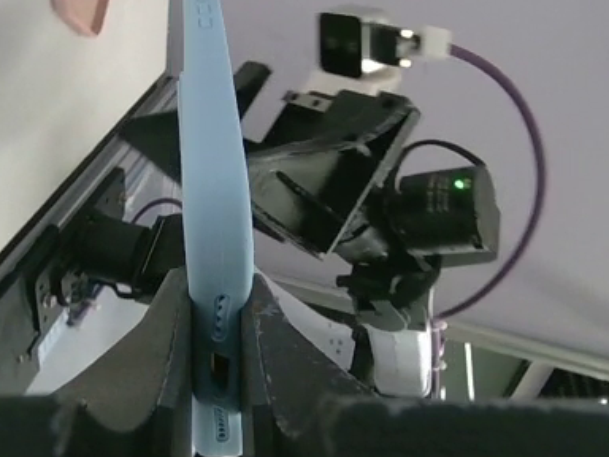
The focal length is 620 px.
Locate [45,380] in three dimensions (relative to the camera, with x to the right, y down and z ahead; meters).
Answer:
(-0.258, 0.152, 0.597)

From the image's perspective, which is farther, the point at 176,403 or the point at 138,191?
the point at 138,191

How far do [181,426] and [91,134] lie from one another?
1.753 ft

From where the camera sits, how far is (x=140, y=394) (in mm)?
76

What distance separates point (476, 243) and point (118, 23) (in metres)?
0.393

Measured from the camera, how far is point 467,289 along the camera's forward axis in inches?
37.44

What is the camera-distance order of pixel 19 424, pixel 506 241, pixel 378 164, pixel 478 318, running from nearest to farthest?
pixel 19 424 < pixel 378 164 < pixel 506 241 < pixel 478 318

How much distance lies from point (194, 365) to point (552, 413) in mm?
94

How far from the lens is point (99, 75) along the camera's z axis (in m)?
0.566

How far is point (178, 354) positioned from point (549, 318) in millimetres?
958

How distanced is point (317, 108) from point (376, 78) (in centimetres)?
4.5

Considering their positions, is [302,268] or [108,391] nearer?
[108,391]

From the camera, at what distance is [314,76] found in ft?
1.405

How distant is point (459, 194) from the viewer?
401mm

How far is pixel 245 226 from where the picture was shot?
11.6 cm

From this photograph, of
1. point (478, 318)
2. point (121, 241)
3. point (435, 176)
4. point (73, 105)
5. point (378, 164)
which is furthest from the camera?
point (478, 318)

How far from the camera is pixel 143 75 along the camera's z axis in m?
0.690

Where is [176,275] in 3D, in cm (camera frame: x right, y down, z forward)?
(-2.8, 1.0, 13.5)

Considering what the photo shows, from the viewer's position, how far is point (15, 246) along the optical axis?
1.591 feet

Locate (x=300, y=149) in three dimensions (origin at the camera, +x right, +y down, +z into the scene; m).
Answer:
(-0.003, -0.040, 0.322)

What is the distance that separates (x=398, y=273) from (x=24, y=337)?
32.7 centimetres

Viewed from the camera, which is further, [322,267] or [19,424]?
[322,267]

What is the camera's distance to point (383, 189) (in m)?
0.425
